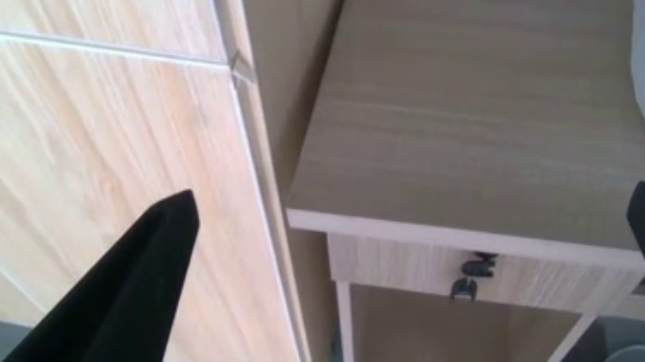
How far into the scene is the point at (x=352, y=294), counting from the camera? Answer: approx. 66.9 centimetres
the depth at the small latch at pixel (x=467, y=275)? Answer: approx. 49.5 centimetres
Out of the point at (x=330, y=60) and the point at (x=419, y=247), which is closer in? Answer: the point at (x=419, y=247)
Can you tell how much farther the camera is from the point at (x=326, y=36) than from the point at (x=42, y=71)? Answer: approx. 15.2 centimetres
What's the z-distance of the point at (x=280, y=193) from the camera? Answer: approx. 55.4 centimetres
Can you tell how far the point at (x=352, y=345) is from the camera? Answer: approx. 77.3 centimetres
